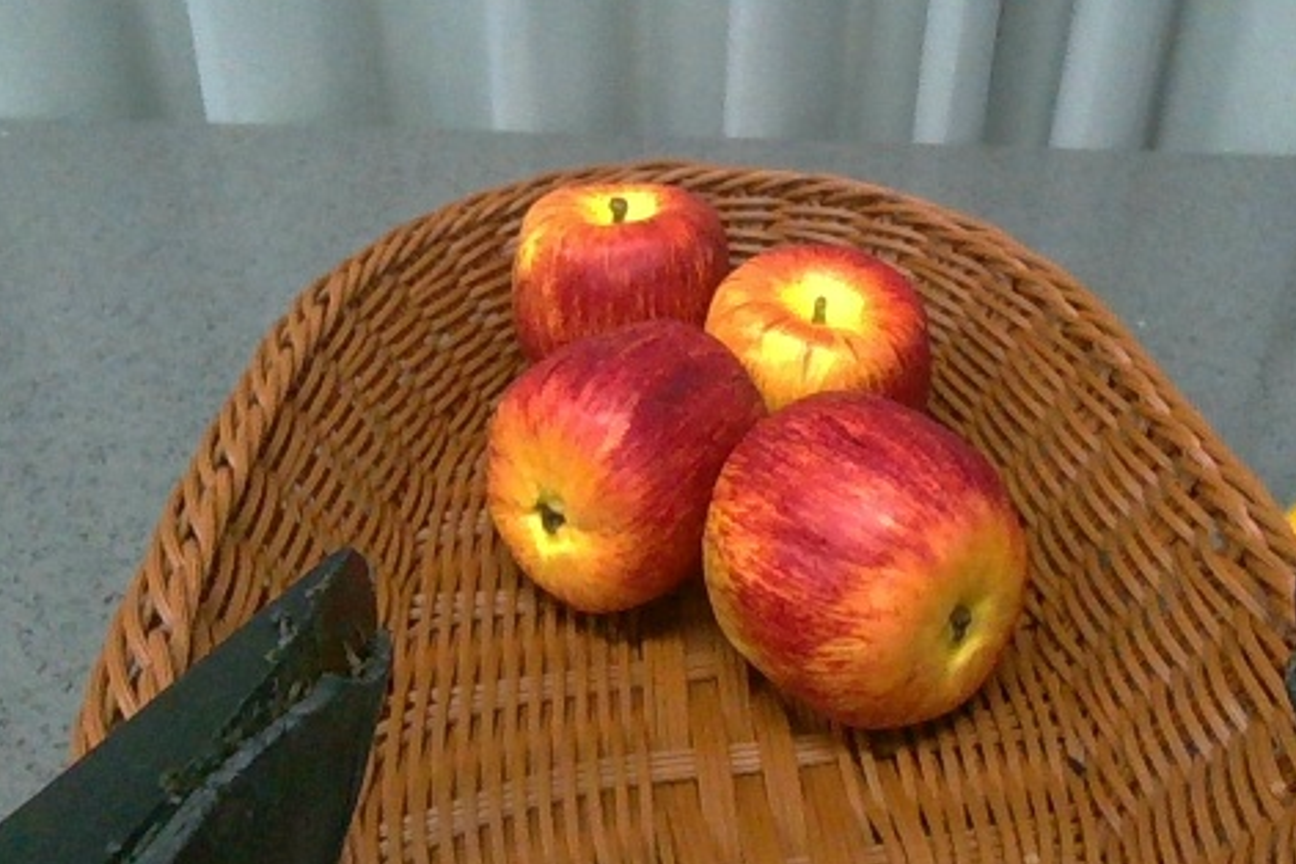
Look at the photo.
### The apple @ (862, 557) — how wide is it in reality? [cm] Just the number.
7.4

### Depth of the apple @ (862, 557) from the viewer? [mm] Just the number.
223

